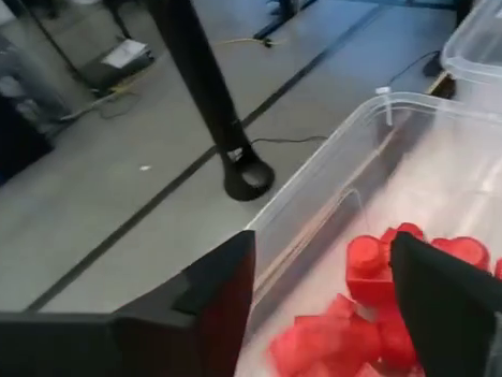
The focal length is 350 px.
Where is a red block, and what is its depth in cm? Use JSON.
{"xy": [368, 270], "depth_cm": 23.1}
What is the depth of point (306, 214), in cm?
24.1
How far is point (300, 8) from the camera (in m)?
2.359
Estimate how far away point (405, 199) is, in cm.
36.0
